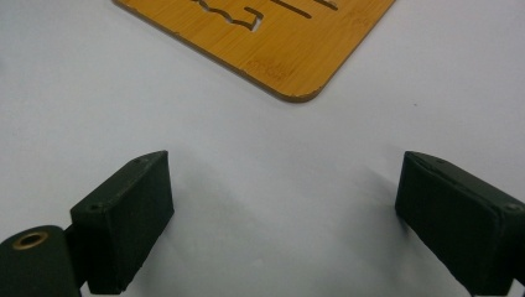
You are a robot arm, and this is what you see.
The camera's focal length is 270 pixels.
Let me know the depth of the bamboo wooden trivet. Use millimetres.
About 132 mm
